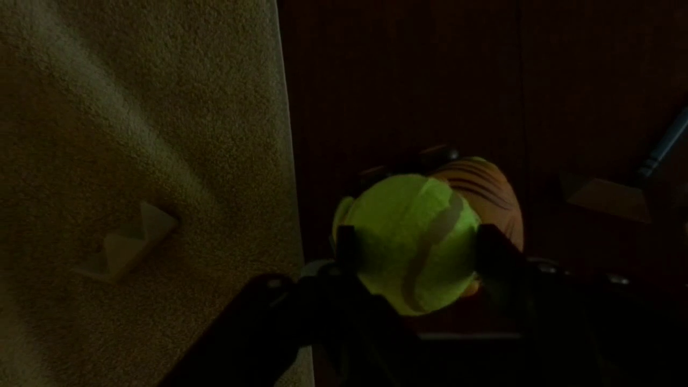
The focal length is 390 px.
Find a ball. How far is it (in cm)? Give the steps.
Pixel: (408, 242)
Endpoints: (377, 182), (453, 302)
Size in the image = sqrt((453 - 377)^2 + (302 - 182)^2) = 142 px
Actual size: about 6.0 cm
Distance from the camera = focal length * actual size / size in the image = 390 * 6.0 / 142 = 16.5 cm
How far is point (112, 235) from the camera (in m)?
0.242
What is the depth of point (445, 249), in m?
0.157
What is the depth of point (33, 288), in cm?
25.8
